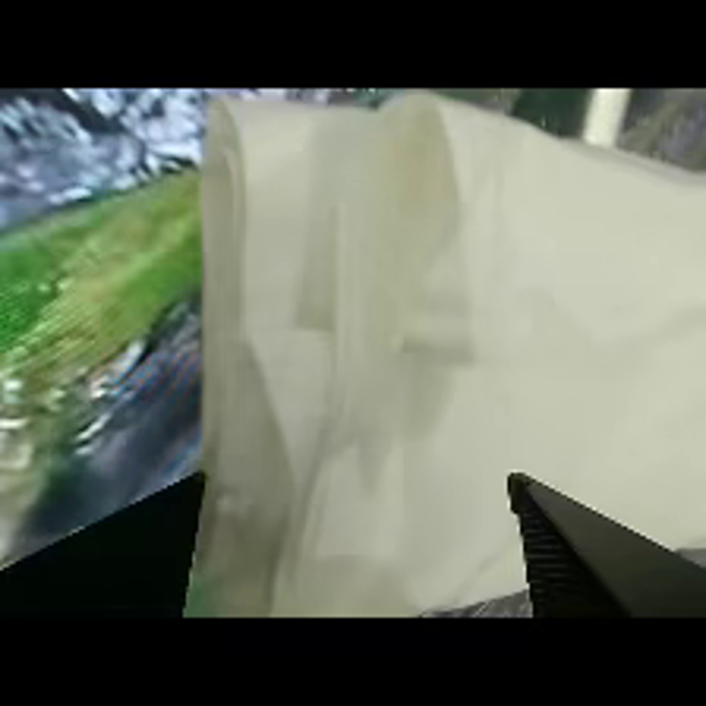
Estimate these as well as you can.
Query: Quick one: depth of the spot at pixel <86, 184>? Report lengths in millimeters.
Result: 165mm from the camera.
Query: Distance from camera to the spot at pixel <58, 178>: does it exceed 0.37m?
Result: no
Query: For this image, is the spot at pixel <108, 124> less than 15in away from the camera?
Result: yes
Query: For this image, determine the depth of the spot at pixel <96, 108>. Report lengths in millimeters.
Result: Looks like 164mm.
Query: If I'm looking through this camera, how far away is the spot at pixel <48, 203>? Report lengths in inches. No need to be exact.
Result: I'd estimate 6in.
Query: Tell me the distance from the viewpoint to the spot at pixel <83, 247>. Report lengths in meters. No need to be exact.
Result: The camera is 0.17m from the spot at pixel <83, 247>.
